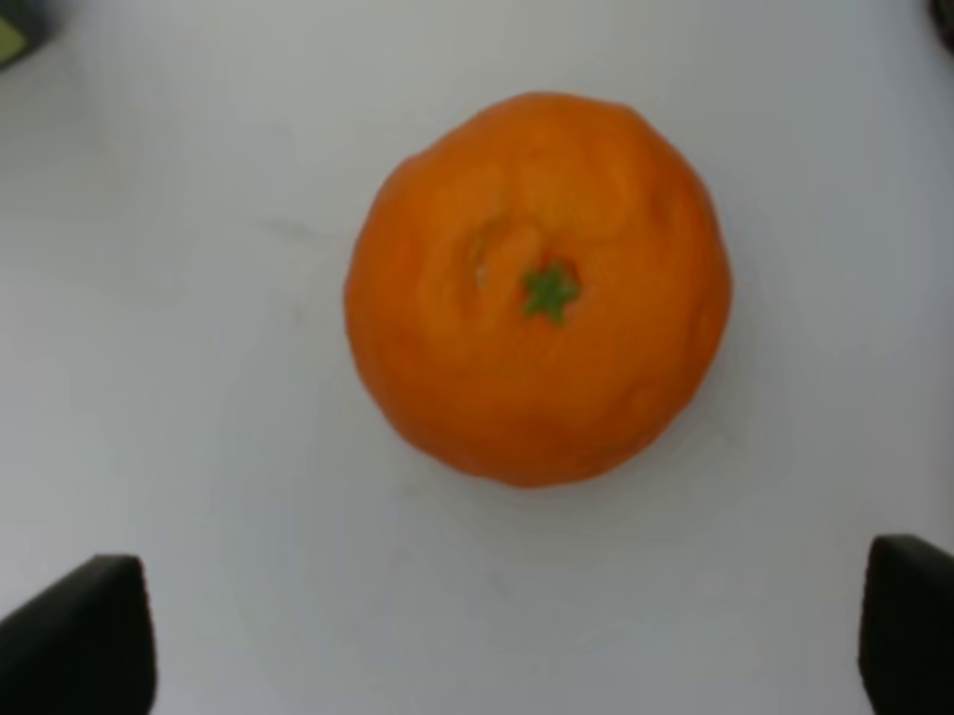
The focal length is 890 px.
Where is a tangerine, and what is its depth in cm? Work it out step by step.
Pixel: (538, 288)
Edge pixels: (375, 402), (703, 187)
Span in the image = √((703 − 375)² + (402 − 187)²) = 392 px
Real span ≈ 7.2 cm
Depth = focal length × real span / span in the image = 890 × 7.2 / 392 = 16.3 cm
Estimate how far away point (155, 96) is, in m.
0.199
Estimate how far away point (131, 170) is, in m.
0.199
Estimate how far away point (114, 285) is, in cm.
20.0
